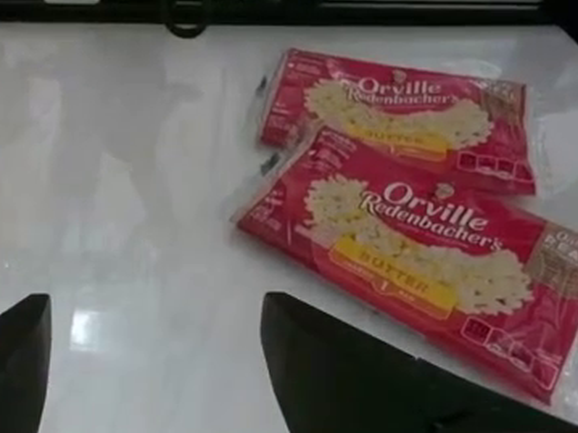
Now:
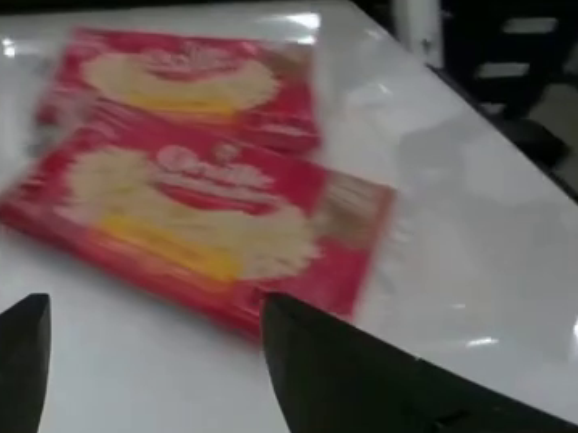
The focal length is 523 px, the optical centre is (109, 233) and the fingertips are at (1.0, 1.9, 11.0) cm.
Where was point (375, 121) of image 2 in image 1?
out of view
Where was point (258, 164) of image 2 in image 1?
[472, 206]
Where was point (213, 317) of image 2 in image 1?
[435, 340]
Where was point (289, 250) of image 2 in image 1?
[505, 291]
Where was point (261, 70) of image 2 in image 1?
[474, 109]
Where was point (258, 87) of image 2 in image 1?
[471, 127]
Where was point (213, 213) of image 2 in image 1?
[433, 248]
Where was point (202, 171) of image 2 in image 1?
[420, 207]
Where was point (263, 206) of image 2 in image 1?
[479, 247]
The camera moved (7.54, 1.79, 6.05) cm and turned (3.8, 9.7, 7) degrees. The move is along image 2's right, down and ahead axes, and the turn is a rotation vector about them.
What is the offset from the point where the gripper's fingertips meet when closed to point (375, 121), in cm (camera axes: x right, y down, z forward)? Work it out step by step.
Same point in image 1: out of view, so can't triangulate
Estimated depth ≈ 31.4 cm
Right of the camera ≈ 16.2 cm
Down from the camera ≈ -6.8 cm
From the fingertips = (right, down, depth) - fingertips = (16.2, -6.8, 31.4) - (1.0, 1.9, 11.0) = (15.2, -8.7, 20.4) cm
Between the fingers? no
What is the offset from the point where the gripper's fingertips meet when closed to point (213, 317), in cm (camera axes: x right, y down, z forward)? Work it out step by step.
Same point in image 1: (435, 340)
Lens distortion: small
Corrected for the turn = (435, 340) rotated by (-3.8, -9.7, -7) degrees = (338, 333)
Shift in x = 338 - 213 = 125 px
Pixels from centre = 338 - 109 = 229 px
Depth = (focal length · move right - pixels from centre · move ahead) / shift = (523 · 7.54 - 229 · 6.05) / 125 = (3943.42 - 1385.45) / 125 = 2557.97 / 125 = 20.5 cm
Right of the camera = (x - centre x) · depth / focal length = (213 - 109) · 20.5 / 523 = 4.1 cm
Down from the camera = (y - centre y) · depth / focal length = (317 - 233) · 20.5 / 523 = 3.3 cm
From the fingertips = (right, down, depth) - fingertips = (4.1, 3.3, 20.5) - (1.0, 1.9, 11.0) = (3.1, 1.4, 9.5) cm
Between the fingers? no
